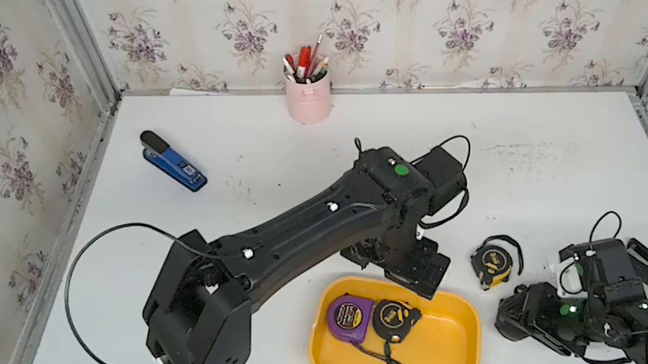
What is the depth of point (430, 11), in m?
1.126
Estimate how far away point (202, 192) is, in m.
1.067
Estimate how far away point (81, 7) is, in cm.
108.7
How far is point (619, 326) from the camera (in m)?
0.627
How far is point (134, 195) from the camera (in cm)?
106.9
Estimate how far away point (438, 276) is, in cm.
74.4
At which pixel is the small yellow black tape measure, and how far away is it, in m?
(492, 263), 0.939 m
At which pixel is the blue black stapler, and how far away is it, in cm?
(158, 153), 106.7 cm
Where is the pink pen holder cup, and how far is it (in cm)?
(307, 103), 112.1 cm
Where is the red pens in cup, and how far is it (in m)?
(305, 68), 1.133 m
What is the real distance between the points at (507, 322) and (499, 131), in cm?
45.5
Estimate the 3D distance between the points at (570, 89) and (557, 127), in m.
0.131
